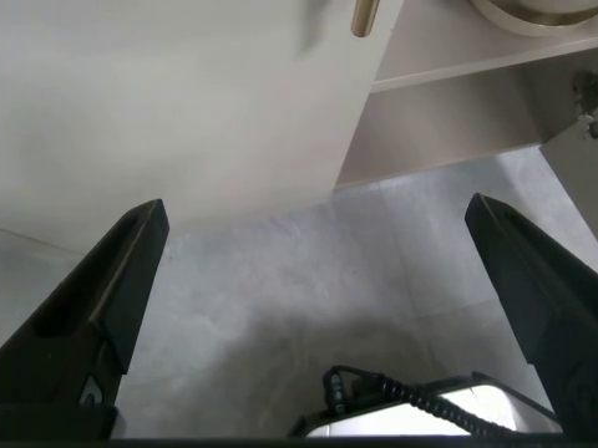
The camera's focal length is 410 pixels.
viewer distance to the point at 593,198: 25.8 inches.
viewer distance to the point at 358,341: 28.8 inches.
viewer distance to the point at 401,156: 27.6 inches.
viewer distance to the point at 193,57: 10.9 inches.
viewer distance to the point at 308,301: 29.5 inches.
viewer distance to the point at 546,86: 26.9 inches.
